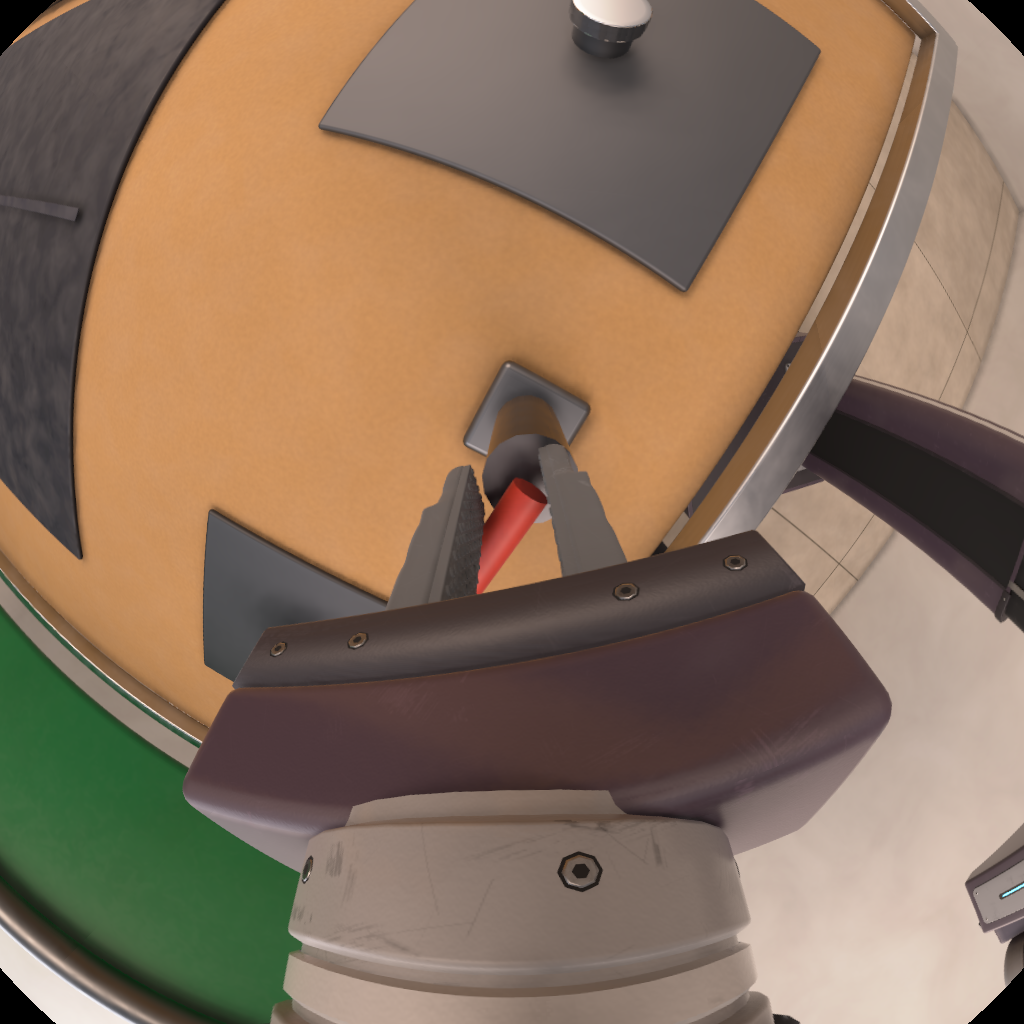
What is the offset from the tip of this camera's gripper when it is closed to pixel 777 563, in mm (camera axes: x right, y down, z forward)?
(47, 23, -123)

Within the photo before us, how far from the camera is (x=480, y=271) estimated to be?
24.5cm

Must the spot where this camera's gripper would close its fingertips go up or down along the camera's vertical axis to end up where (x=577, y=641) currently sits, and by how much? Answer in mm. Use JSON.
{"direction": "down", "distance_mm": 34}

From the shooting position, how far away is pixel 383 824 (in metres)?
0.032

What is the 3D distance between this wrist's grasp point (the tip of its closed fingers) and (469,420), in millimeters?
121

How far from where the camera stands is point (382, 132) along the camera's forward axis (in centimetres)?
19.0

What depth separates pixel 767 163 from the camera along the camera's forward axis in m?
0.191

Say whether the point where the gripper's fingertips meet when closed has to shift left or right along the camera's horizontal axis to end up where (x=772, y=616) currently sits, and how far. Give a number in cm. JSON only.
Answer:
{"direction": "right", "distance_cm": 3.9}

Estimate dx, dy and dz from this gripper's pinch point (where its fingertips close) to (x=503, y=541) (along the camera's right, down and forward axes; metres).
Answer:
(-0.003, 0.027, -0.009)

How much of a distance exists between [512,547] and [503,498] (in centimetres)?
2.2

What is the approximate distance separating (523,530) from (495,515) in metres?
0.013

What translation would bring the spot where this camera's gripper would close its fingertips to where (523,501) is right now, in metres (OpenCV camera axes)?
(0.005, 0.010, -0.017)

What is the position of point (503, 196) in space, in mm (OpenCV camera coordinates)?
(-6, -211, 221)

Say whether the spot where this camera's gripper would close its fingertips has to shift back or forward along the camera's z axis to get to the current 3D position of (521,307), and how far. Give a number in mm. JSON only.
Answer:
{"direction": "forward", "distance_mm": 71}

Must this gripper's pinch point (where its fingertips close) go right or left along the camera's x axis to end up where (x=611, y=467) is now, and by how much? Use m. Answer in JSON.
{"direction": "right", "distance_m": 0.075}

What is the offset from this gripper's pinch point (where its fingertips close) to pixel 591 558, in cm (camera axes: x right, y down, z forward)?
(1.9, 2.5, -8.9)

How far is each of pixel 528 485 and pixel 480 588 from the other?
0.052m

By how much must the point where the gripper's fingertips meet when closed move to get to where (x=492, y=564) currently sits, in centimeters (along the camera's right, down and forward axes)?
(-0.8, 3.8, -0.4)

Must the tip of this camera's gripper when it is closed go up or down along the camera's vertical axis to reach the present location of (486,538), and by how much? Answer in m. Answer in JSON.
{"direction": "down", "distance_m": 0.026}

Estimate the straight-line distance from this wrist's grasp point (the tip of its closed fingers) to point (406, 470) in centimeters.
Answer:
14.7
